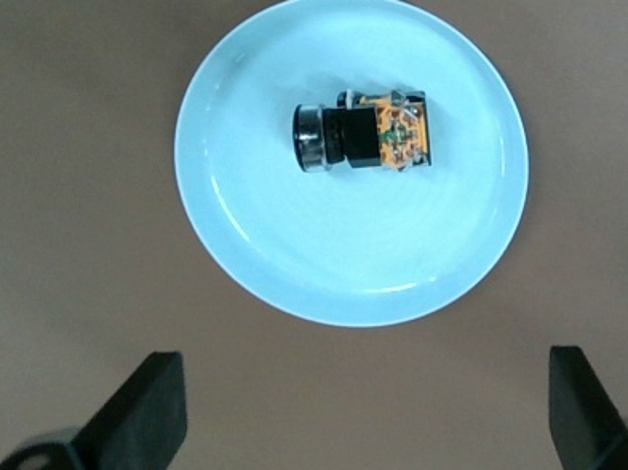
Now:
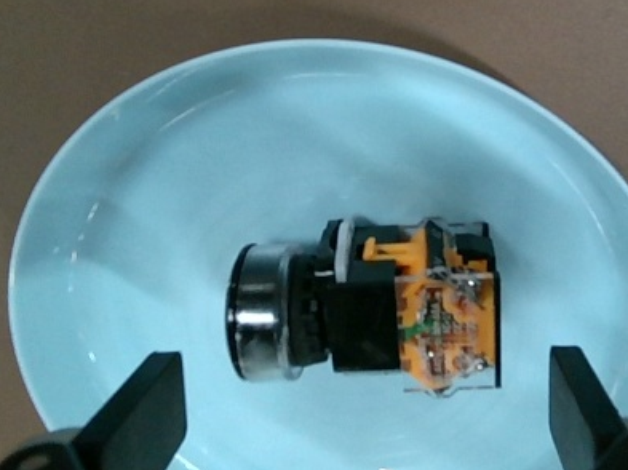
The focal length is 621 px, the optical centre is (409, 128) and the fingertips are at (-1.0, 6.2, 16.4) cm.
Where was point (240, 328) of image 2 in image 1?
[301, 142]
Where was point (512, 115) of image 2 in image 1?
[432, 30]
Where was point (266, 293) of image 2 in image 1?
[312, 126]
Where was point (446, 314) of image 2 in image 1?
[401, 125]
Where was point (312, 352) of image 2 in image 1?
[337, 156]
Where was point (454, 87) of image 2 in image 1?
[403, 17]
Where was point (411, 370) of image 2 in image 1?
[386, 158]
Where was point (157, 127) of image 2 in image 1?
[253, 45]
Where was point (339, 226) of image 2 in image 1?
[346, 94]
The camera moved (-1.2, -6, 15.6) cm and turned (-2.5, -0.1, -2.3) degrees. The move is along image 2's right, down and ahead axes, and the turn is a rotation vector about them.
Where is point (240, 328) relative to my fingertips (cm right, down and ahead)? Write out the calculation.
Same point in image 1: (301, 142)
Lens distortion: small
Without the rotation = (301, 142) rotated by (2.5, 0.1, 2.3) degrees = (302, 111)
Disparity in y = 111 - 328 = -217 px
Pixels from centre = 111 - 128 = -17 px
Depth = (focal length * move down - pixels from centre * move ahead) / disparity = (621 * (-6) - (-17) * 15.6) / (-217) = (-3726 - (-265.2)) / (-217) = -3460.8 / (-217) = 15.9 cm
Right of the camera = (x - centre x) * depth / focal length = (240 - 409) * 15.9 / 621 = -4.3 cm
Down from the camera = (y - centre y) * depth / focal length = (328 - 128) * 15.9 / 621 = 5.1 cm
From the fingertips = (right, down, depth) - fingertips = (-4.3, 5.1, 15.9) - (-1.0, 6.2, 16.4) = (-3.3, -1.1, -0.5) cm
Would the fingertips close on that exact spot? maybe
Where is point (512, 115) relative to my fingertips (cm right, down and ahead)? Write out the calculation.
Same point in image 1: (432, 30)
Lens distortion: small
Without the rotation = (432, 30) rotated by (2.5, 0.1, 2.3) degrees = (438, 3)
Disparity in y = 3 - 115 = -112 px
Pixels from centre = 3 - 128 = -125 px
Depth = (focal length * move down - pixels from centre * move ahead) / disparity = (621 * (-6) - (-125) * 15.6) / (-112) = (-3726 - (-1950)) / (-112) = -1776 / (-112) = 15.9 cm
Right of the camera = (x - centre x) * depth / focal length = (512 - 409) * 15.9 / 621 = 2.6 cm
Down from the camera = (y - centre y) * depth / focal length = (115 - 128) * 15.9 / 621 = -0.3 cm
From the fingertips = (right, down, depth) - fingertips = (2.6, -0.3, 15.9) - (-1.0, 6.2, 16.4) = (3.6, -6.5, -0.5) cm
Would the fingertips close on that exact spot? no
